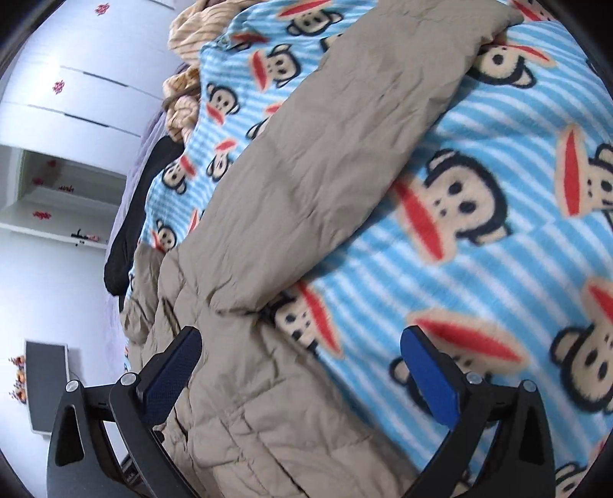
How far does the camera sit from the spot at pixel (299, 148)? 0.129m
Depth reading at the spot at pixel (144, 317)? 0.330m
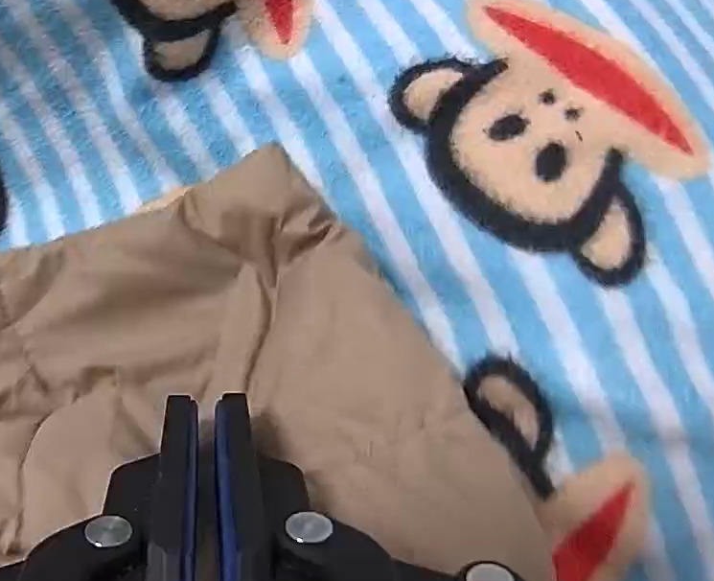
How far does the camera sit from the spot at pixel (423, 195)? 0.172m
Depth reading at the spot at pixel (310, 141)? 0.176m
